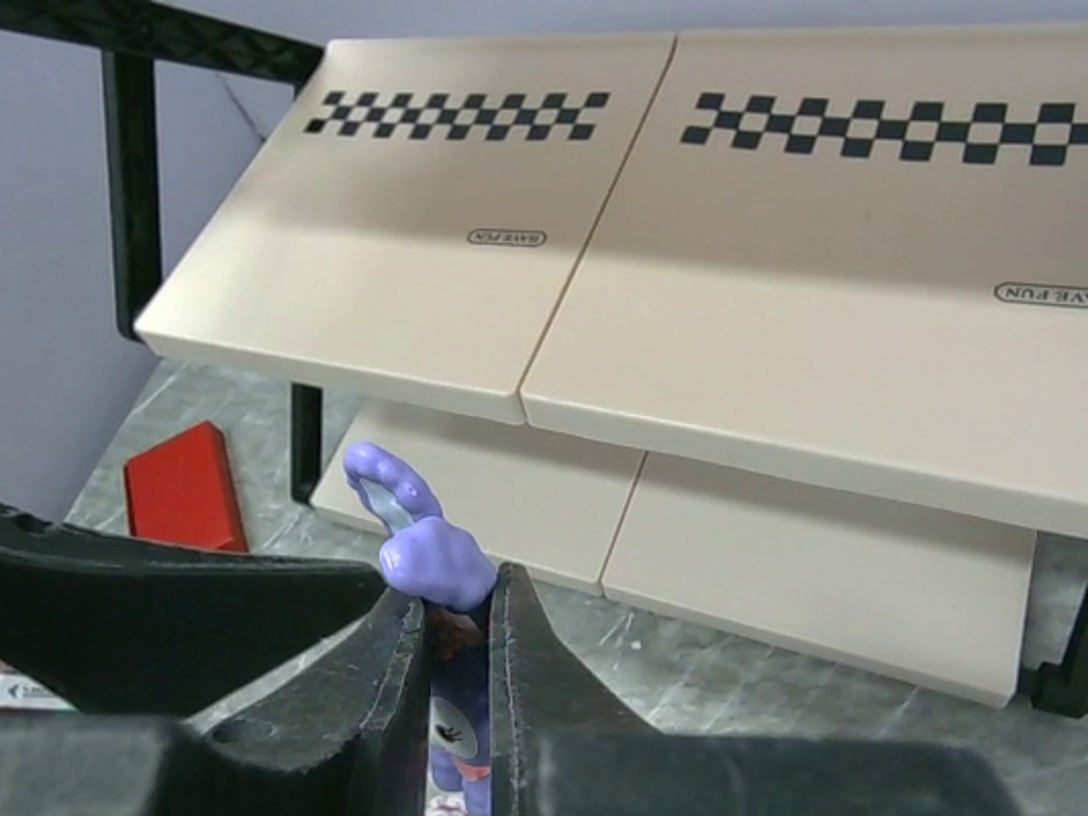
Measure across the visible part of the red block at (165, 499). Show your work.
True span ≈ 9.3 cm
Endpoints: (126, 508), (234, 484)
Apparent span = √((234 − 126)² + (508 − 484)²) = 111 px
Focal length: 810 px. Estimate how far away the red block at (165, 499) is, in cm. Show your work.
Distance from the camera = focal length × true span / apparent span = 810 × 9.3 / 111 = 67.9 cm
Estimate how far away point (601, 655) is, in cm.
51.1
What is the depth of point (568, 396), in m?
0.328
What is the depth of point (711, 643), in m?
0.495
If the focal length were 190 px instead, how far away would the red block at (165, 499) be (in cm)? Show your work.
Distance from the camera = focal length × true span / apparent span = 190 × 9.3 / 111 = 15.9 cm
